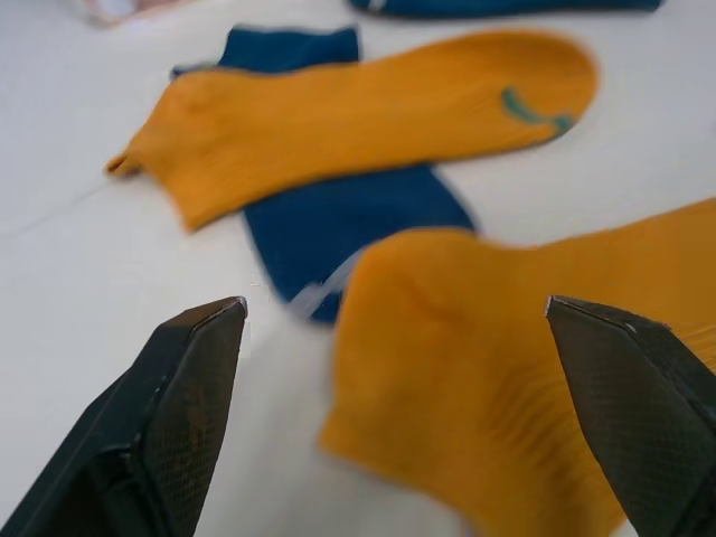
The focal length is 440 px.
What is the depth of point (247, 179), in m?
0.20
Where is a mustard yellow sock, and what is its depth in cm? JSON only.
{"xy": [229, 139], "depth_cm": 21.3}
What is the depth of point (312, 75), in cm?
22.7
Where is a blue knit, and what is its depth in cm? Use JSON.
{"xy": [307, 228], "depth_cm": 17.4}
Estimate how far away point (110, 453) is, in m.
0.05
